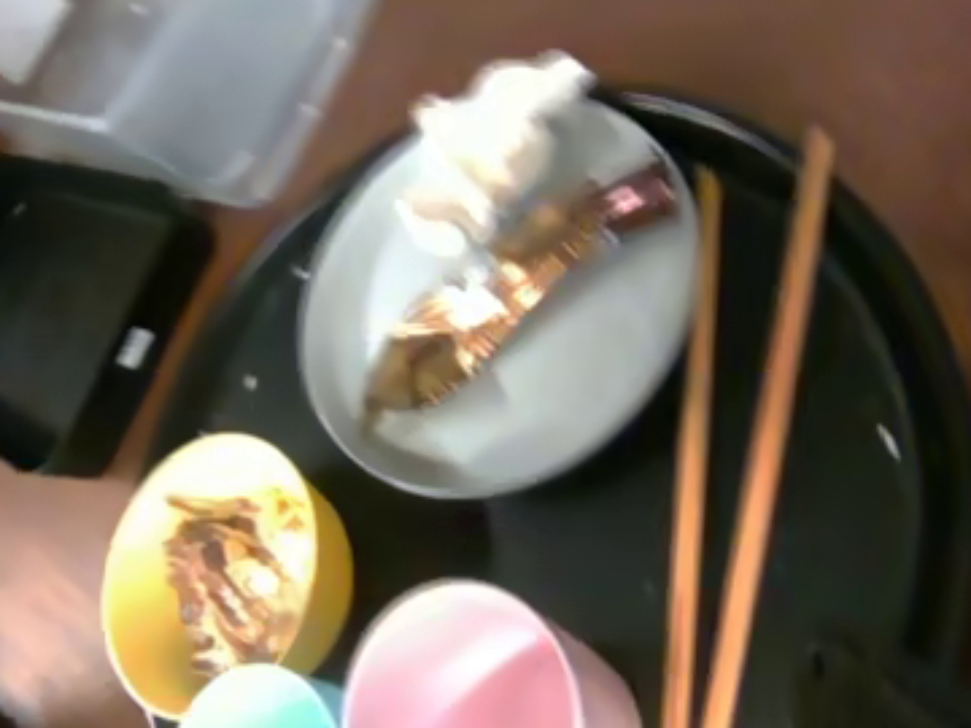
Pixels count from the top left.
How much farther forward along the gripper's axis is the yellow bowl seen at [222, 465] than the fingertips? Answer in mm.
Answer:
About 273 mm, forward only.
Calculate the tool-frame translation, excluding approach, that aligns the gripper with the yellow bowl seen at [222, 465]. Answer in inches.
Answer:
Shift 2.5 in to the left and 6.0 in down.
